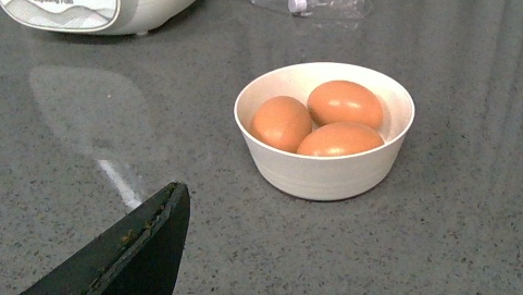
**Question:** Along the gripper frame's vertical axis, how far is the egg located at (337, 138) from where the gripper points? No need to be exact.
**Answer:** 78 mm down

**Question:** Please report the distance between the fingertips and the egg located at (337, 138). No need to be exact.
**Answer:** 156 mm

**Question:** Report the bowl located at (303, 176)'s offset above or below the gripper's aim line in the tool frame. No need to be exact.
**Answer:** 94 mm down

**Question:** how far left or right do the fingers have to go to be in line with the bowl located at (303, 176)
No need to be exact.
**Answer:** 19 mm left

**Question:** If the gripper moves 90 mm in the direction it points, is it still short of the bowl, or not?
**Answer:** yep

